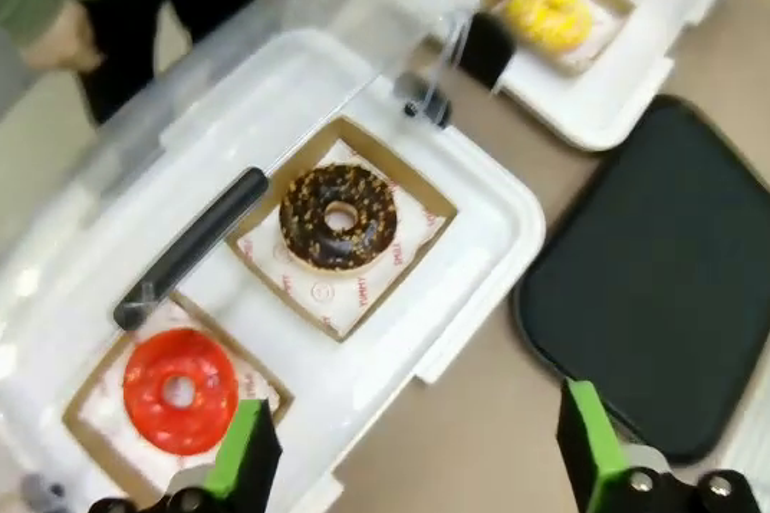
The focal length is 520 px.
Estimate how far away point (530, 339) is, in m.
0.412
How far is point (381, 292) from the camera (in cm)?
41.0
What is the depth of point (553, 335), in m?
0.420
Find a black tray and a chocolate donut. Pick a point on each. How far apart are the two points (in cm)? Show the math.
Black tray: at (652, 295), depth ≈ 43.7 cm
Chocolate donut: at (349, 188), depth ≈ 40.7 cm
Gap across the image ≈ 29.2 cm
Depth gap = 43.7 - 40.7 = 3.0 cm
Straight-line distance = √(gap across the image² + depth gap²) = √(29.2² + 3.0²) = 29.4 cm
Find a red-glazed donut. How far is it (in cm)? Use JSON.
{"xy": [177, 357], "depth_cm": 35.7}
